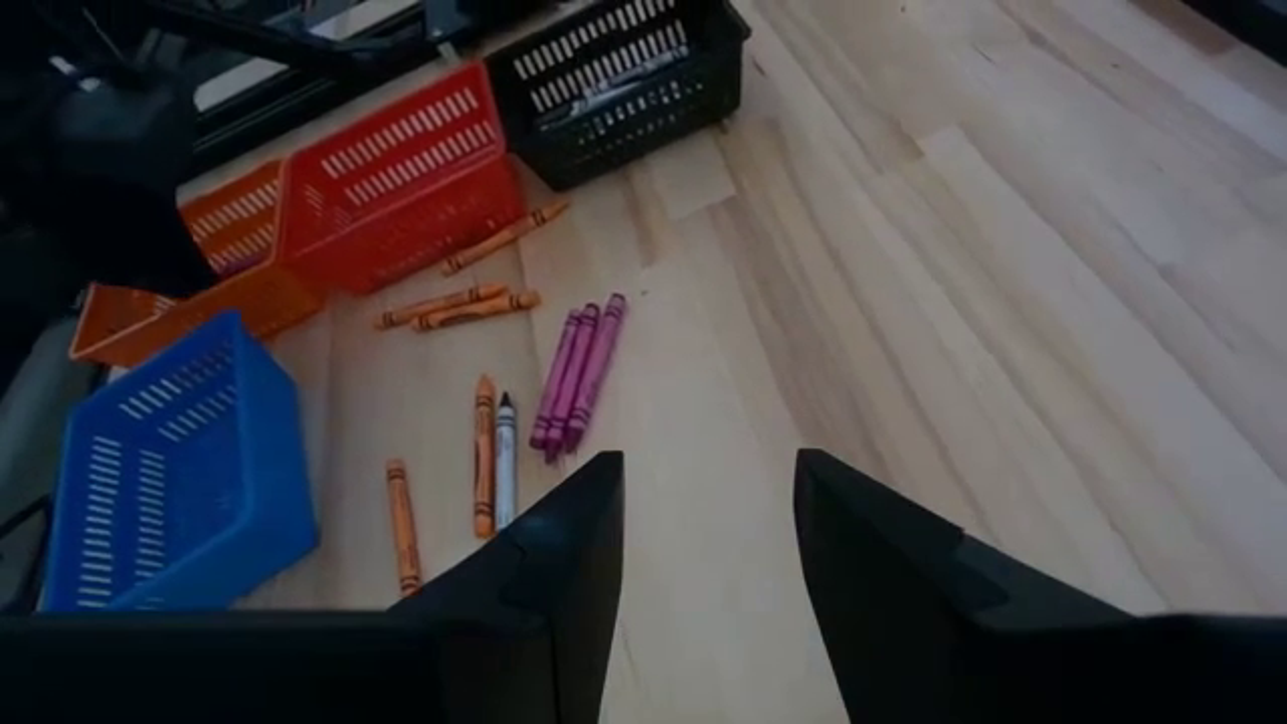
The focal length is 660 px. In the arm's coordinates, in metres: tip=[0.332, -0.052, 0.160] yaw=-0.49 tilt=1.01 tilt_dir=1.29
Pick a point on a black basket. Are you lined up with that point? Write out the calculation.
Black basket: at (632, 97)
Spot straight below the gripper: (819, 664)
Gap right in the picture ≈ -0.056 m
Gap up in the picture ≈ 0.291 m
Picture right, in the arm's axes = (cos(yaw), sin(yaw)) = (cos(-0.49), sin(-0.49)) = (0.882, -0.471)
Picture up, in the arm's axes = (-sin(yaw), cos(yaw)) = (0.471, 0.882)
Move = gap right × picture right + gap up × picture up = -0.056 × (0.882, -0.471) + 0.291 × (0.471, 0.882) = (0.088, 0.283) m
Target = tip + move = (0.332, -0.052) + (0.088, 0.283) = (0.420, 0.231) m
Length of the move = √(0.088² + 0.283²) = 0.296 m
Lined up (within 0.02 m)? 0.296 ≥ 0.02, so no
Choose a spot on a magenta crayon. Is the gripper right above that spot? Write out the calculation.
Magenta crayon: at (614, 310)
Spot straight below the gripper: (819, 664)
Gap right in the picture ≈ -0.080 m
Gap up in the picture ≈ 0.177 m
Picture right, in the arm's axes = (cos(yaw), sin(yaw)) = (cos(-0.49), sin(-0.49)) = (0.882, -0.471)
Picture up, in the arm's axes = (-sin(yaw), cos(yaw)) = (0.471, 0.882)
Move = gap right × picture right + gap up × picture up = -0.080 × (0.882, -0.471) + 0.177 × (0.471, 0.882) = (0.013, 0.194) m
Target = tip + move = (0.332, -0.052) + (0.013, 0.194) = (0.345, 0.142) m
Length of the move = √(0.013² + 0.194²) = 0.194 m
Lined up (within 0.02 m)? 0.194 ≥ 0.02, so no
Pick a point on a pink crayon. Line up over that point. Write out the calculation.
Pink crayon: at (570, 385)
Spot straight below the gripper: (819, 664)
Gap right in the picture ≈ -0.102 m
Gap up in the picture ≈ 0.135 m
Picture right, in the arm's axes = (cos(yaw), sin(yaw)) = (cos(-0.49), sin(-0.49)) = (0.882, -0.471)
Picture up, in the arm's axes = (-sin(yaw), cos(yaw)) = (0.471, 0.882)
Move = gap right × picture right + gap up × picture up = -0.102 × (0.882, -0.471) + 0.135 × (0.471, 0.882) = (-0.026, 0.167) m
Target = tip + move = (0.332, -0.052) + (-0.026, 0.167) = (0.306, 0.115) m
Length of the move = √((-0.026)² + 0.167²) = 0.169 m
Lined up to begin with (within 0.02 m)? 0.169 ≥ 0.02, so no
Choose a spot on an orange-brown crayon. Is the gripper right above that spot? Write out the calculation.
Orange-brown crayon: at (547, 212)
Spot straight below the gripper: (819, 664)
Gap right in the picture ≈ -0.126 m
Gap up in the picture ≈ 0.267 m
Picture right, in the arm's axes = (cos(yaw), sin(yaw)) = (cos(-0.49), sin(-0.49)) = (0.882, -0.471)
Picture up, in the arm's axes = (-sin(yaw), cos(yaw)) = (0.471, 0.882)
Move = gap right × picture right + gap up × picture up = -0.126 × (0.882, -0.471) + 0.267 × (0.471, 0.882) = (0.015, 0.295) m
Target = tip + move = (0.332, -0.052) + (0.015, 0.295) = (0.347, 0.243) m
Length of the move = √(0.015² + 0.295²) = 0.295 m
Lined up (within 0.02 m)? 0.295 ≥ 0.02, so no
